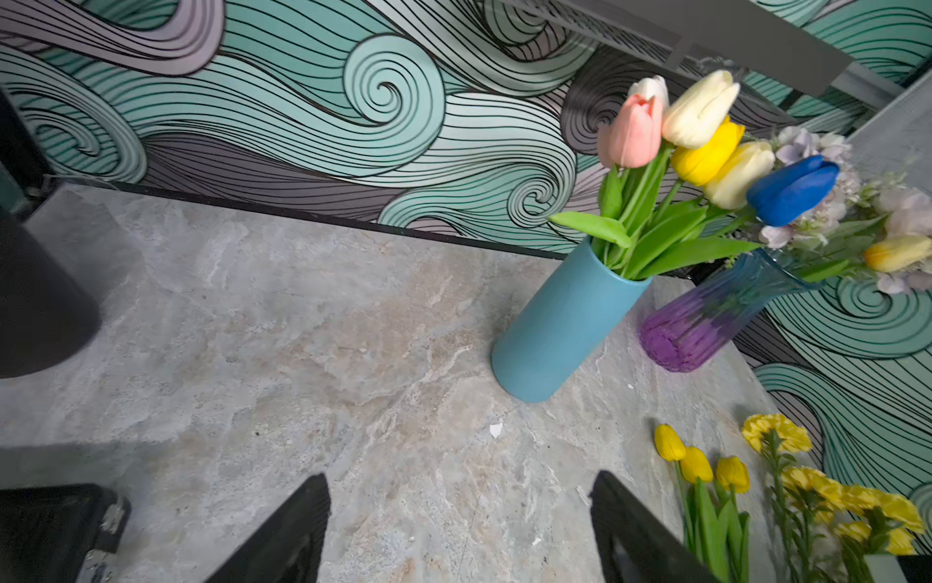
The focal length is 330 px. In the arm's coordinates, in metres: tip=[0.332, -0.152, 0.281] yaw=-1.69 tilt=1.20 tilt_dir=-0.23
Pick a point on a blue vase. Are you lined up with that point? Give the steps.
Blue vase: pixel (584, 300)
Going straight down, the gripper lands at: (372, 564)
Offset right in the image ≈ 0.151 m
Offset up in the image ≈ 0.179 m
Image right, in the arm's axes = (cos(yaw), sin(yaw)) = (cos(-1.69), sin(-1.69)) = (-0.119, -0.993)
Image up, in the arm's axes = (-sin(yaw), cos(yaw)) = (0.993, -0.119)
Move = offset right * image right + offset up * image up = 0.151 * (-0.119, -0.993) + 0.179 * (0.993, -0.119) = (0.160, -0.171) m
New position = tip + move = (0.332, -0.152) + (0.160, -0.171) = (0.492, -0.323) m
Distance to move = sqrt(0.160^2 + (-0.171)^2) = 0.234 m
Lined up (within 0.02 m)? 0.234 >= 0.02, so no
